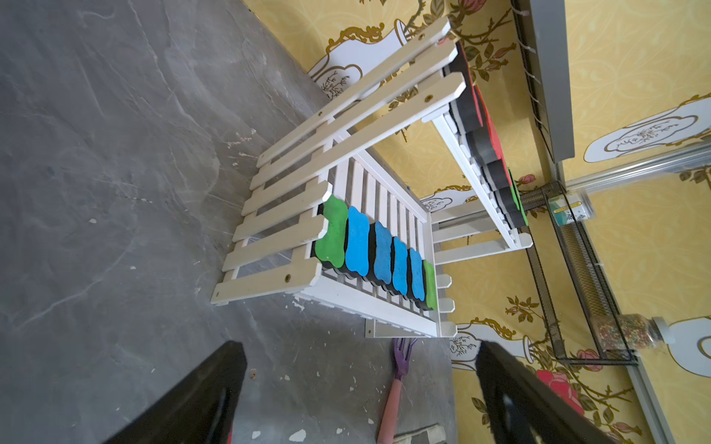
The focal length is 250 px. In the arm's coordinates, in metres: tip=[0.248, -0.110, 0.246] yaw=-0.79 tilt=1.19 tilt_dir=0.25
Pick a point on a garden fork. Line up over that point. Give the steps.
Garden fork: at (389, 423)
Where the gripper would land: (153, 350)
Error right in the image ≈ 0.368 m
Error up in the image ≈ -0.110 m
Image right, in the arm's axes = (cos(yaw), sin(yaw)) = (cos(-0.79), sin(-0.79)) = (0.704, -0.710)
Image up, in the arm's axes = (-sin(yaw), cos(yaw)) = (0.710, 0.704)
Move = error right × image right + error up × image up = 0.368 × (0.704, -0.710) + (-0.110) × (0.710, 0.704) = (0.181, -0.339) m
Target = tip + move = (0.248, -0.110) + (0.181, -0.339) = (0.429, -0.449) m
Length of the move = √(0.181² + (-0.339)²) = 0.384 m
Lined up before the move (within 0.02 m)? 0.384 ≥ 0.02, so no
